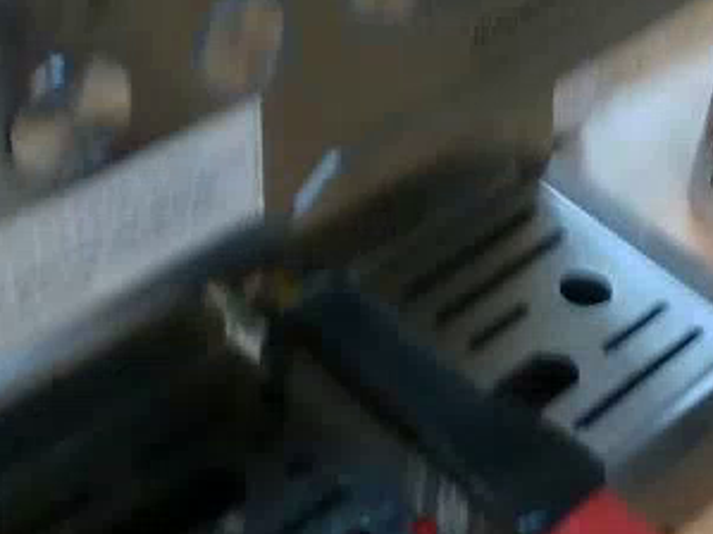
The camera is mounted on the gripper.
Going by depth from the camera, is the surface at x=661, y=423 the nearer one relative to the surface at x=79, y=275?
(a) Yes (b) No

(b)

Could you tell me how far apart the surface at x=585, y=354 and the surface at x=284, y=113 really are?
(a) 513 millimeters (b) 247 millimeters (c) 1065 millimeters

(b)

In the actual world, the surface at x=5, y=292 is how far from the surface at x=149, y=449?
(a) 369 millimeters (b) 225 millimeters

(b)

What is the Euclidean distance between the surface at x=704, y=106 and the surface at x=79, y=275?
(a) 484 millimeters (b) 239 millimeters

(a)

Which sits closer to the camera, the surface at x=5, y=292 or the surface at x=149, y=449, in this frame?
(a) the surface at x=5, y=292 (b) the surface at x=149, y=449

(a)

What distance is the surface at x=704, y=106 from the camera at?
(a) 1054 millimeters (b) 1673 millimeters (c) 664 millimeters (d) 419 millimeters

(c)

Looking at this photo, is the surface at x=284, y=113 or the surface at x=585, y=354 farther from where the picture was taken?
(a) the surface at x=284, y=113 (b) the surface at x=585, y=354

(b)

